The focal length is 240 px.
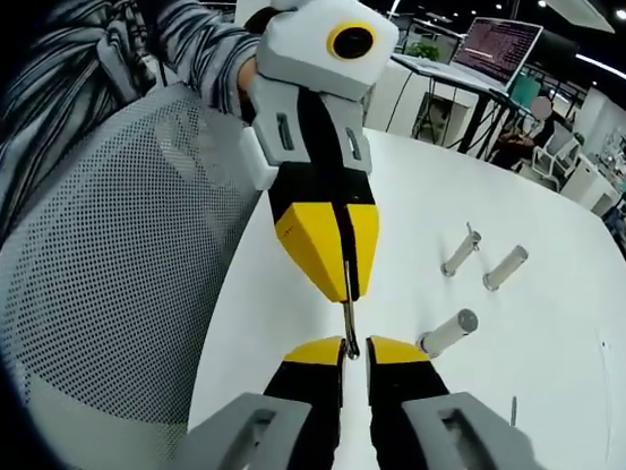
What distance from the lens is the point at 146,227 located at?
0.17 metres

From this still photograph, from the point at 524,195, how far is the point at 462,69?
442mm

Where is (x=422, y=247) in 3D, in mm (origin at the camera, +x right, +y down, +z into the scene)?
(128, 15, 260)

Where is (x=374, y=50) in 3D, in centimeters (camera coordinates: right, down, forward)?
(3.1, -10.6, 10.4)

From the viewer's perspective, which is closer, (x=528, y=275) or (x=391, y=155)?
(x=528, y=275)

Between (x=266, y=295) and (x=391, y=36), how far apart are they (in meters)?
0.22

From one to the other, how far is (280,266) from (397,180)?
0.23 meters

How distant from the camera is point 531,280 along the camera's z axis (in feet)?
0.76

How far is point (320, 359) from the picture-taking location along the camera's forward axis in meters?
0.09

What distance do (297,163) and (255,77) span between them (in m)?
0.07

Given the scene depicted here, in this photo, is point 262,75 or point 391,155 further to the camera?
point 391,155

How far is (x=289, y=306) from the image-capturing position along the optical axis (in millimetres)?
206

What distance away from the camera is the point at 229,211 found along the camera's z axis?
0.27 metres

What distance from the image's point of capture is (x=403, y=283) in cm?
22.7

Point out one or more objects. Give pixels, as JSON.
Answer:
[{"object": "mesh chair", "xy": [137, 296]}, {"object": "thin cotter pin", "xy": [350, 322]}]

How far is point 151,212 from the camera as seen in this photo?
0.573ft

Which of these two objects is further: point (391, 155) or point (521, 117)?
point (521, 117)

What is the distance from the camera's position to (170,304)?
0.607 feet
